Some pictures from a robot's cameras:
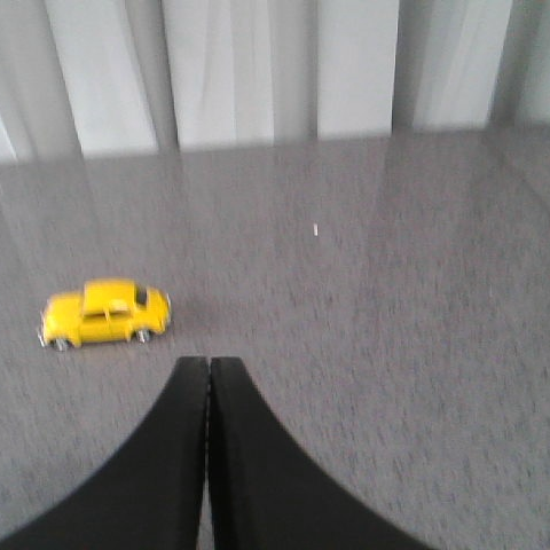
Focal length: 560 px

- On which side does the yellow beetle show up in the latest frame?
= left
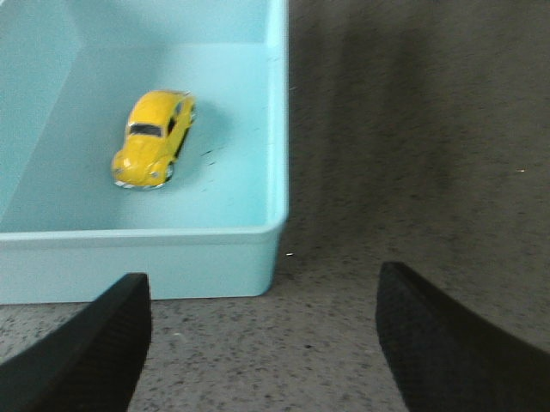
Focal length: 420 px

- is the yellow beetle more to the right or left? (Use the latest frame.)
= left
